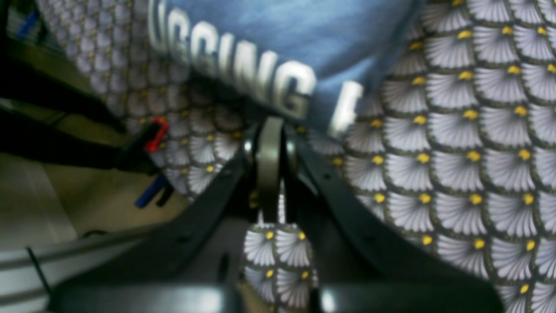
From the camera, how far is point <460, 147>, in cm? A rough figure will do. About 16 cm
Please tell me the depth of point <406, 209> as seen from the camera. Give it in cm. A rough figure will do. About 17 cm
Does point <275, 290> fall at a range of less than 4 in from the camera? No
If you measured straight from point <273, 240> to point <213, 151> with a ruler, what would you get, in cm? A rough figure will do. About 9 cm
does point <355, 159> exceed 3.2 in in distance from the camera Yes
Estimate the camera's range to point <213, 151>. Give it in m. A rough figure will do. About 0.21 m
